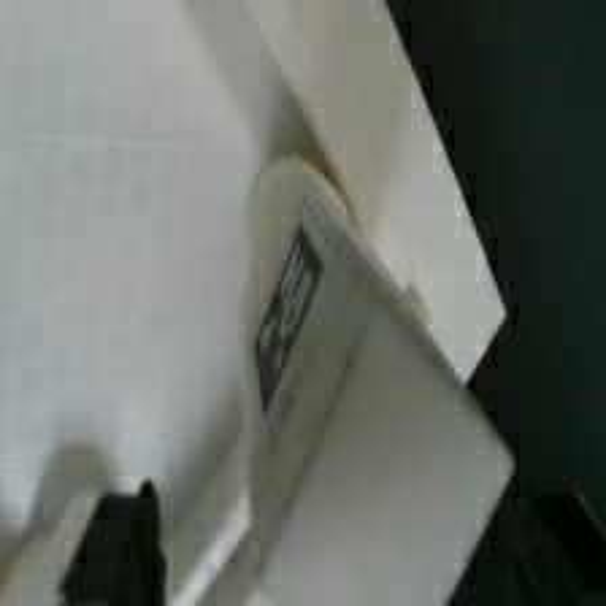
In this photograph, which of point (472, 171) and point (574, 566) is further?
point (472, 171)

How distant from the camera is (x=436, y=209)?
5.18 inches

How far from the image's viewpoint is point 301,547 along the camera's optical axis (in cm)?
6.4

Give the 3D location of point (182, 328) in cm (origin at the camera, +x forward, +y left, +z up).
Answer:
(14.7, 4.3, -0.6)

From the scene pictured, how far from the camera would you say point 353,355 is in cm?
6.2

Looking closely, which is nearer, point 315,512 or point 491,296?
point 315,512

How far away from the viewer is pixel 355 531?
66 millimetres

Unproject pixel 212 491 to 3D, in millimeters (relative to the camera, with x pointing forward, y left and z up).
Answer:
(154, 34, -39)

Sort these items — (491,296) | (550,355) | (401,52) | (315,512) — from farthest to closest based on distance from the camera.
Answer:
(550,355), (491,296), (401,52), (315,512)

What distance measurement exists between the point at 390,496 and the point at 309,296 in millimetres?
26

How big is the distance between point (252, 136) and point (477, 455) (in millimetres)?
96

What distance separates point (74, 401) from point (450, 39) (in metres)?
0.147

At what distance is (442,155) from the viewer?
12.9cm

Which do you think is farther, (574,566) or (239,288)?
(239,288)

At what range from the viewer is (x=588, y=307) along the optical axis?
184 mm

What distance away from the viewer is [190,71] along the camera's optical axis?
13.4 centimetres

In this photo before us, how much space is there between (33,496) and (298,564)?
0.126m

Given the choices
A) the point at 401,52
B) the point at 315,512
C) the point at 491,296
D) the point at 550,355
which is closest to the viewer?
the point at 315,512

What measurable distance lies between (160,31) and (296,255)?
0.233ft

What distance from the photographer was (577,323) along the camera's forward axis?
18.4 centimetres

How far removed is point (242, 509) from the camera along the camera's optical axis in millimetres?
137

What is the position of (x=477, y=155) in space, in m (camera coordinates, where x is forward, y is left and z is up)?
(0.160, -0.064, 0.030)

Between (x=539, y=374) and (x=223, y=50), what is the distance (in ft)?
0.491
